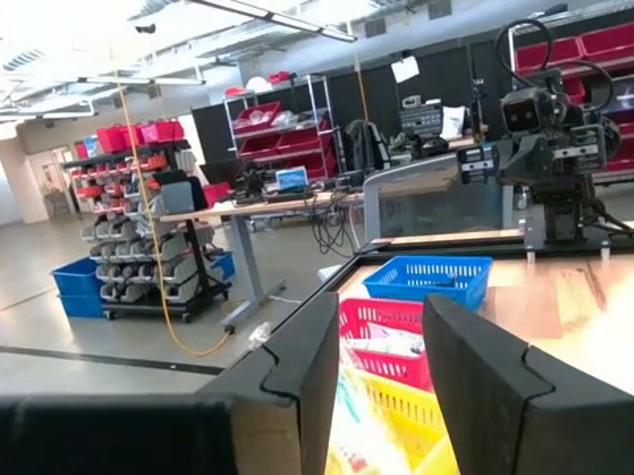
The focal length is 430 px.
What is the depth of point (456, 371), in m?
0.083
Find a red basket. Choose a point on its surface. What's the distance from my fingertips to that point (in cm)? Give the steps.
Where the fingertips would meet: at (384, 316), depth ≈ 11.0 cm
Red basket: at (621, 41), depth ≈ 357.9 cm
Ahead = object depth − fingertip depth = 357.9 − 11.0 = 346.9 cm
Right of the fingertips ≈ 233.3 cm
Down from the fingertips ≈ -171.5 cm
Total distance = √(ahead² + right² + down²) = √(346.9² + 233.3² + (-171.5)²) = 451.9 cm
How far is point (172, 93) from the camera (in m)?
5.283
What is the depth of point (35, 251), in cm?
515.4
